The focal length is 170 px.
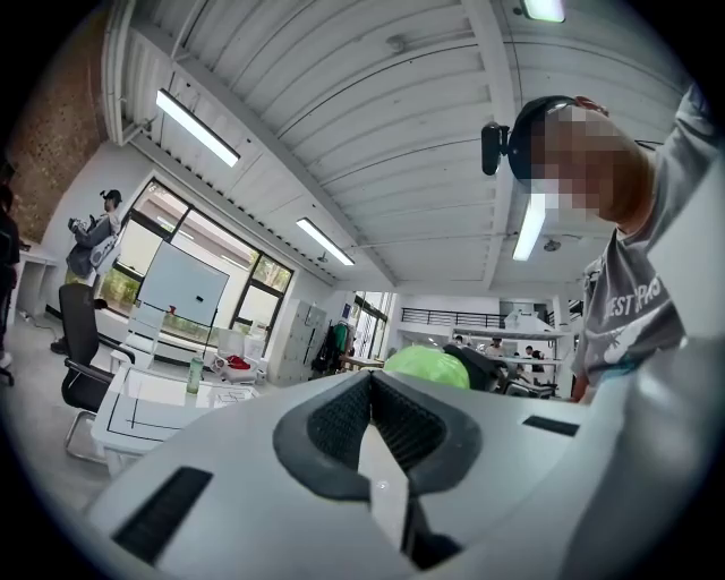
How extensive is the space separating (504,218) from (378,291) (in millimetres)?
3050

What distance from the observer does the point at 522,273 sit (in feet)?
7.740

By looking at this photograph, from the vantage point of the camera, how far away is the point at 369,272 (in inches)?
154.76

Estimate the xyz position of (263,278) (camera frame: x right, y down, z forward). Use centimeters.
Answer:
(-225.4, -27.8, 347.8)

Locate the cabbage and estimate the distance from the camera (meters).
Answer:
[426,366], 0.159 meters

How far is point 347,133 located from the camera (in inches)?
47.47

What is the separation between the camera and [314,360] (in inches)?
151.87

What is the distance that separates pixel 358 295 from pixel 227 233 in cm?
397.2

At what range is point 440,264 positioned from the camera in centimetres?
292.1

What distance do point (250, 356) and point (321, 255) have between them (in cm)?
247.0

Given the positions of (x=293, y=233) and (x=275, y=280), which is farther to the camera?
(x=275, y=280)

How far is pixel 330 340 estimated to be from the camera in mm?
4303

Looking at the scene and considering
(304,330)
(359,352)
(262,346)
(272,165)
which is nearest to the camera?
(272,165)

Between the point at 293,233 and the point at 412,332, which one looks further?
the point at 412,332

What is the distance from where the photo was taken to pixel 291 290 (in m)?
3.838

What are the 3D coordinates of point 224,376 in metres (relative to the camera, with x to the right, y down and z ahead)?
(-1.631, 1.006, 1.542)

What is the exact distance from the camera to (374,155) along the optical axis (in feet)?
4.531

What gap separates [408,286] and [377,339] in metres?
3.152
